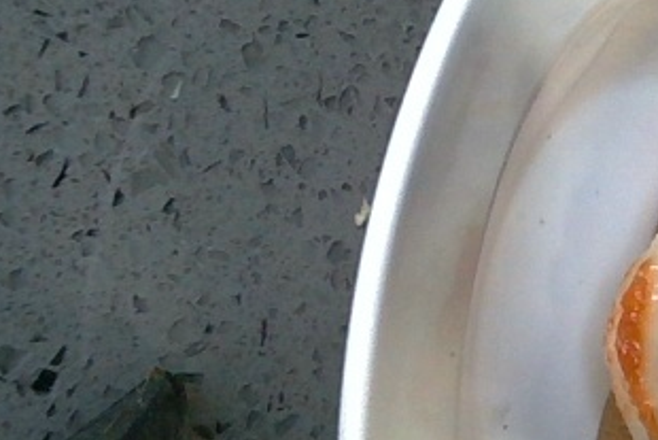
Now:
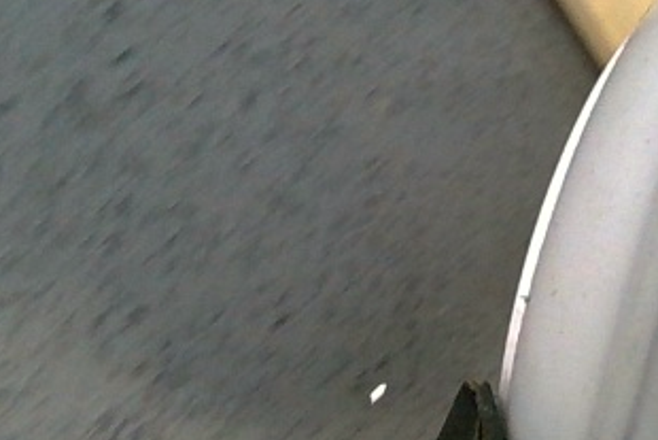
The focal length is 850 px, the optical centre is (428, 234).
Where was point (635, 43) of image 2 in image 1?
moved
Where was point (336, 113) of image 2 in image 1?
out of view
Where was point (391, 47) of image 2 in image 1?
out of view
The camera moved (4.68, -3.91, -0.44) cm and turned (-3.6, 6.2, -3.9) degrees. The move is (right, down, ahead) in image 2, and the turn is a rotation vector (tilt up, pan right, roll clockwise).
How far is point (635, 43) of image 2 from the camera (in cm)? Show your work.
Same point in image 1: it moved, so can't triangulate
Depth by eye ≈ 9.1 cm
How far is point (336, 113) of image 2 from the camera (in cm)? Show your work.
Same point in image 1: out of view, so can't triangulate
Depth by eye ≈ 16.8 cm
